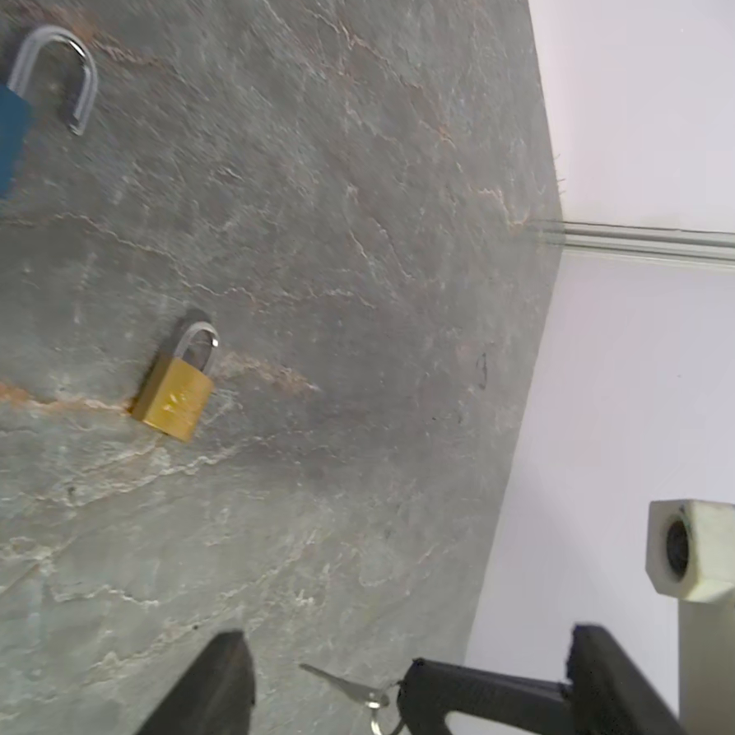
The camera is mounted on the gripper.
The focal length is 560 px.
Would cropping away the left half of this picture keep the brass padlock in view? no
Which way should the camera pan to bring the brass padlock to the middle of the frame: left or right? left
